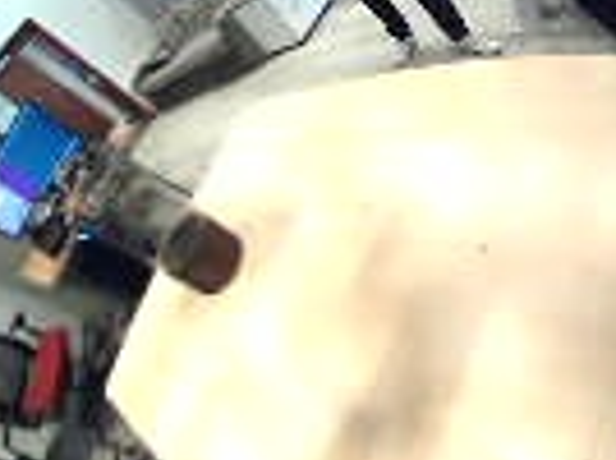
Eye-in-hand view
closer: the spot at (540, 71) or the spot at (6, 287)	the spot at (540, 71)
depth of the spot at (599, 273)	27 cm
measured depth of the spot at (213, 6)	326 cm
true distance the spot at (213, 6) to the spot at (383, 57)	228 cm
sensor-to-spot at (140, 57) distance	396 cm
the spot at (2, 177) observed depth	144 cm
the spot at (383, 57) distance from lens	203 cm
